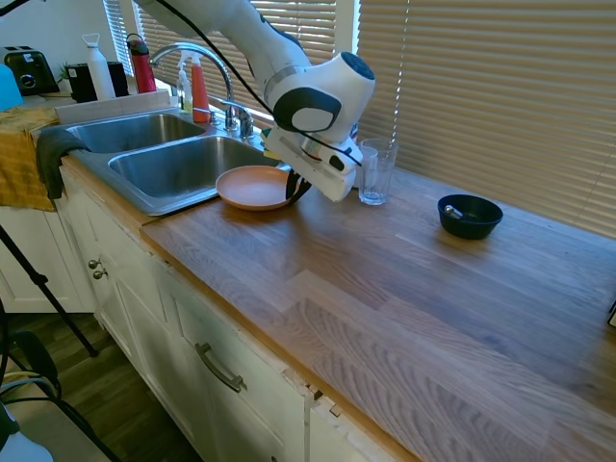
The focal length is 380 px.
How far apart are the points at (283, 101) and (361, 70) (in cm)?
13.0
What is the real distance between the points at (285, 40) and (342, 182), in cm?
25.7
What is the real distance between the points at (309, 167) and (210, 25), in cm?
35.7
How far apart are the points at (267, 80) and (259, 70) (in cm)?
3.3
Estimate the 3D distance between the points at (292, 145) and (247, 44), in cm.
20.8
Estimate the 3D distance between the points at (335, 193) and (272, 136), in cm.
17.0
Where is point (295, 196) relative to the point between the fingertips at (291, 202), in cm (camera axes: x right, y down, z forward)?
1.0, -1.0, -3.2
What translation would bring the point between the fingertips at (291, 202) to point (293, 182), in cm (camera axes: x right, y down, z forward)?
0.6, -3.9, -5.0
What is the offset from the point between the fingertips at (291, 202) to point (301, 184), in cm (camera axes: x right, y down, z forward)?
2.5, -3.3, -6.1
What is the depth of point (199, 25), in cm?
41.8
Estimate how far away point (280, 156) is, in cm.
77.3
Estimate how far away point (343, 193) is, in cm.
72.8
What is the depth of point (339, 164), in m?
0.684
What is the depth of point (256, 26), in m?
0.567
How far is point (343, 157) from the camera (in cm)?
68.4
